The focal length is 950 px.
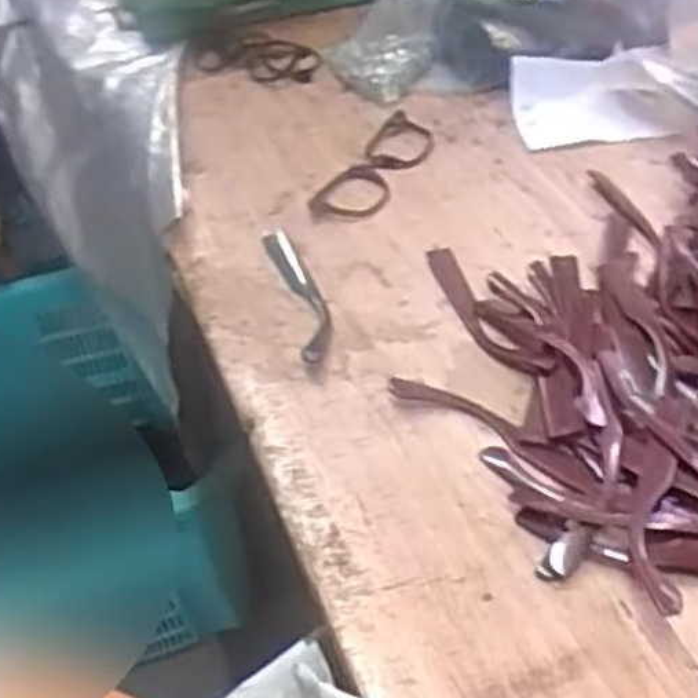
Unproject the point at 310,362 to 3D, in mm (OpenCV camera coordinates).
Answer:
(-23, 10, 608)

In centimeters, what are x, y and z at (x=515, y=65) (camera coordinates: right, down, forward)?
(14.2, -23.8, 80.5)

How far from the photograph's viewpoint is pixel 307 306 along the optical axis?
65.0cm

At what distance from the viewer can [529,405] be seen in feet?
1.83

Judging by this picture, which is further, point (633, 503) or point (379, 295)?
point (379, 295)

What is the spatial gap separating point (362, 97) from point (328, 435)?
39.9 cm

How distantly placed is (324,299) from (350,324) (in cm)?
3.0

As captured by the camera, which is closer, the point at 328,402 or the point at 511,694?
the point at 511,694

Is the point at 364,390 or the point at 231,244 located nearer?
the point at 364,390

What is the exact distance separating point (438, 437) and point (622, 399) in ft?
0.36

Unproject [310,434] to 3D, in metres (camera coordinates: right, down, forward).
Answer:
(-0.022, 0.052, 0.566)

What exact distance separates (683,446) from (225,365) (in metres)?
0.29

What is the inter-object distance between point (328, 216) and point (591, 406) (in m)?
0.28

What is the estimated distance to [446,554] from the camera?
0.49 meters

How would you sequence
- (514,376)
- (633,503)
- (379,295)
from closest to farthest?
1. (633,503)
2. (514,376)
3. (379,295)

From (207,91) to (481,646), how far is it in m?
0.61

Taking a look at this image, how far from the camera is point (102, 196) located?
1208 millimetres

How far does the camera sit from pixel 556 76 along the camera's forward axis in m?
0.81

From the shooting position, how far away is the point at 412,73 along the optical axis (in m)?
0.85

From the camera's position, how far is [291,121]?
831mm

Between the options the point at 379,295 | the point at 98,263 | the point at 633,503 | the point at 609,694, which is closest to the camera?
the point at 609,694

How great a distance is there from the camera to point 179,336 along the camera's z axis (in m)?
1.04

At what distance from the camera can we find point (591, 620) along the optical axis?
1.484 feet
